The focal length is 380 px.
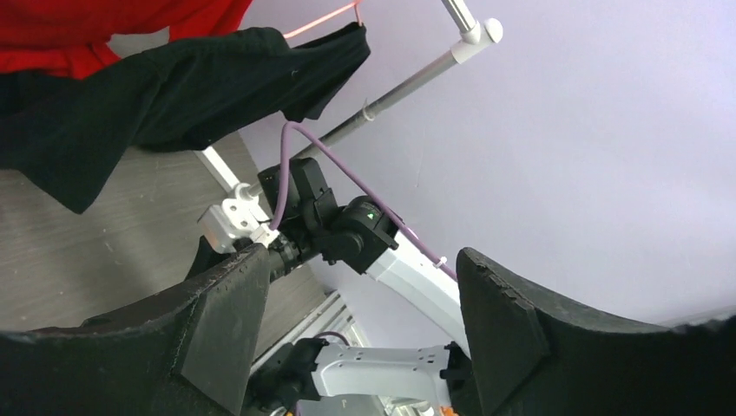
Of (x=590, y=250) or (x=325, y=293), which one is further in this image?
(x=325, y=293)

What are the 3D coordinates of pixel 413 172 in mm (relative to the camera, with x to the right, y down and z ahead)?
(93, -76, 757)

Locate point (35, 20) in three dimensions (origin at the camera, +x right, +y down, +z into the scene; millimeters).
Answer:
(-379, -217, 424)

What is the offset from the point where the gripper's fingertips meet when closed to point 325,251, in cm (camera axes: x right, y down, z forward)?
(-4.5, 2.8, 27.0)

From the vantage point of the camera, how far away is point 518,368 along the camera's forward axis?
0.089 metres

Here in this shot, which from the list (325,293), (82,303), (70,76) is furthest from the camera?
(325,293)

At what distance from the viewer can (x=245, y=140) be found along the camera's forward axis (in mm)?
880

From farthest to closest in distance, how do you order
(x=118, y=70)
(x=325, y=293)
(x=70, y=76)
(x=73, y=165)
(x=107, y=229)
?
1. (x=325, y=293)
2. (x=70, y=76)
3. (x=107, y=229)
4. (x=73, y=165)
5. (x=118, y=70)

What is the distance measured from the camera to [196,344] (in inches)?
3.41

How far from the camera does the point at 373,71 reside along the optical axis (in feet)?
2.404

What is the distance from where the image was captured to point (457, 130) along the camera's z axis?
704 mm

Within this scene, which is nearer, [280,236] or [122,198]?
[280,236]

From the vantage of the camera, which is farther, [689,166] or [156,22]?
[689,166]

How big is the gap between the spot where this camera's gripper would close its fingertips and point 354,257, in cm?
26.3

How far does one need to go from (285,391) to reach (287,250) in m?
0.252

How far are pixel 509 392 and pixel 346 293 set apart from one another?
0.828 m

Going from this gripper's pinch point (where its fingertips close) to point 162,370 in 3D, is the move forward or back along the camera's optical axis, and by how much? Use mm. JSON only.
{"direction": "back", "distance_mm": 77}

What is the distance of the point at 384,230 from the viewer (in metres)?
0.421

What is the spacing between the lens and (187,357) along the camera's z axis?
0.082 meters

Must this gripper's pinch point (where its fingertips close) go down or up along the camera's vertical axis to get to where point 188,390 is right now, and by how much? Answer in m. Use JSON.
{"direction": "down", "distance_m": 0.023}

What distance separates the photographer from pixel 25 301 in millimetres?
434

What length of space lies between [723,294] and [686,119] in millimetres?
301

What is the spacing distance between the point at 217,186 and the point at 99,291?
0.992 ft

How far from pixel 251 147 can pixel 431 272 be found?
60.9 centimetres

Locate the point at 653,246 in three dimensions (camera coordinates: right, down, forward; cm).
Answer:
(49.0, 6.2, 63.7)

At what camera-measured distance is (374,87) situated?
2.428 ft

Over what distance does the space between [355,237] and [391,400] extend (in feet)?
2.127
